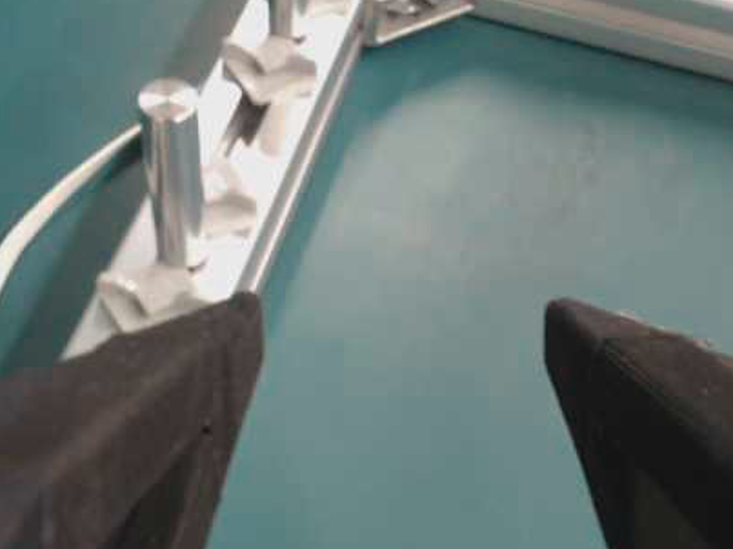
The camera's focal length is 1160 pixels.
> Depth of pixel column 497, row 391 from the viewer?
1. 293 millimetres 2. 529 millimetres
1. 293 millimetres
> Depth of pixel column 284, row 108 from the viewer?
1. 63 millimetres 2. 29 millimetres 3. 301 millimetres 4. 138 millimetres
3. 301 millimetres
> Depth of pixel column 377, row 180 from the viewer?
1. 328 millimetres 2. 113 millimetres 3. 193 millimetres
1. 328 millimetres
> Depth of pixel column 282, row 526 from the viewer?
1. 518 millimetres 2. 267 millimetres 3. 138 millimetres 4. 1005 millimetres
2. 267 millimetres
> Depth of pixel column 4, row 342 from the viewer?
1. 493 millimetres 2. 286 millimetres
2. 286 millimetres
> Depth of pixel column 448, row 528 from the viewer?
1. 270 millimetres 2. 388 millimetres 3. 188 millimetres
1. 270 millimetres
